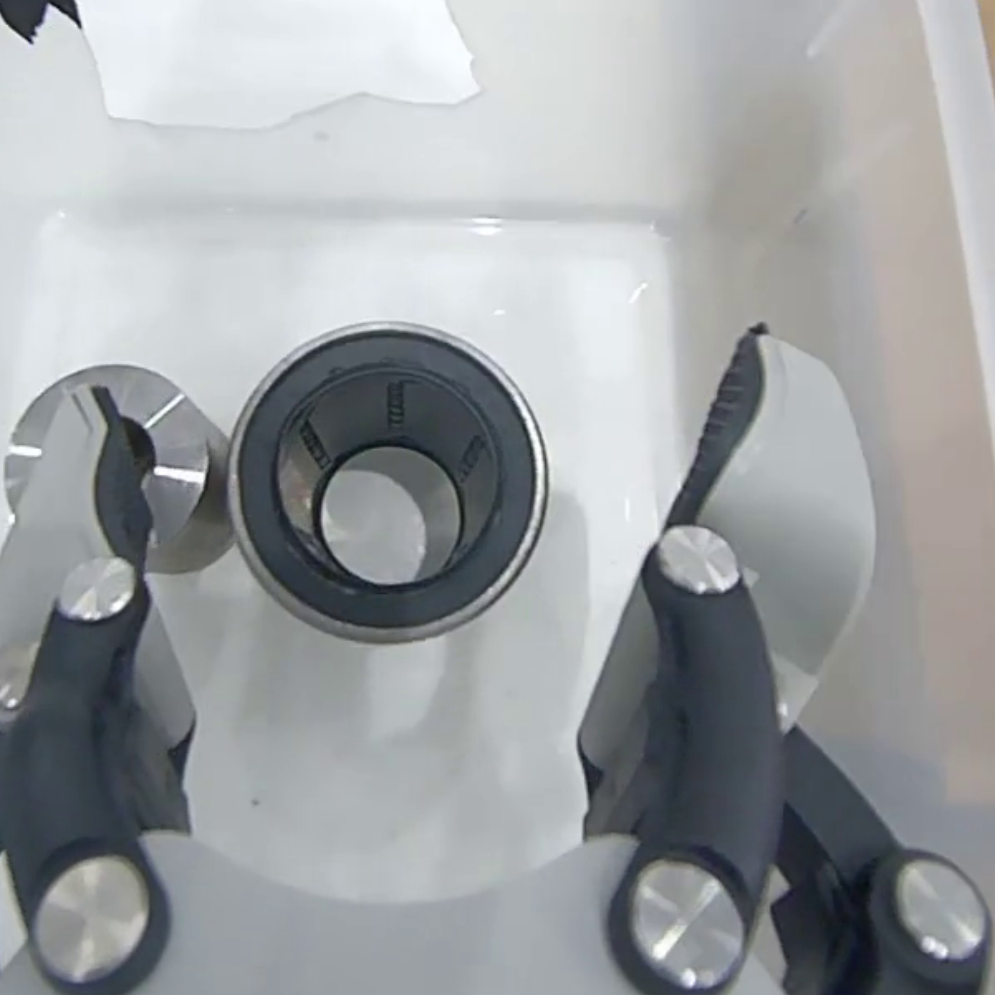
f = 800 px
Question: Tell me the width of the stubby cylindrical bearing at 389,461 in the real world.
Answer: I'd estimate 5.1cm.

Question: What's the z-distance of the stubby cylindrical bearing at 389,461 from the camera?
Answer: 19.7cm.

